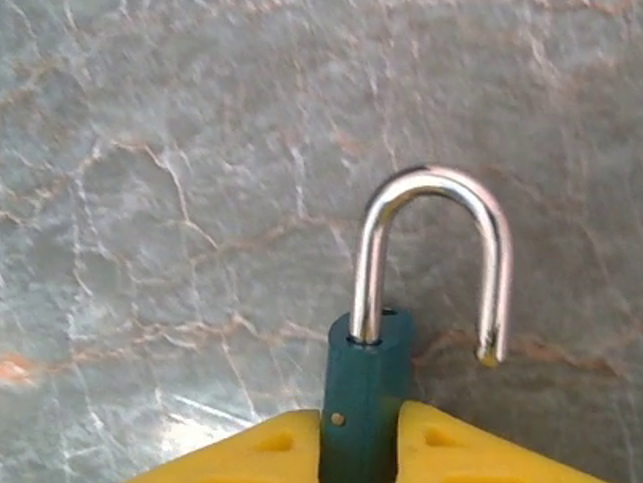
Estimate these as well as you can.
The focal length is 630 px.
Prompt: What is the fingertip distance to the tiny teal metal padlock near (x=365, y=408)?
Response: Around 1.1 cm

